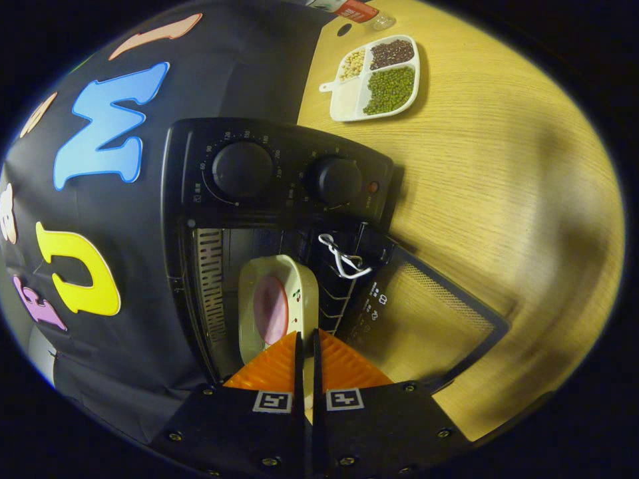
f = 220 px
**Question:** Taking the surface at (462, 208) as the closer one, how much farther is the surface at (397, 237) (mm)?
**Answer:** about 63 millimetres

**Question:** how far away is the black electric oven located at (249, 219) from the camera in this shot
Report lengths in mm.
**Answer:** about 135 millimetres

**Question:** depth of the surface at (413, 158)
Report lengths in mm.
**Answer:** about 168 millimetres

**Question:** Is the surface at (421, 334) further back in the scene than the surface at (182, 261)? (Y/N)
**Answer:** Y

**Question:** Along the viewing direction, how far away is the surface at (413, 235) (mm)?
**Answer:** about 178 millimetres

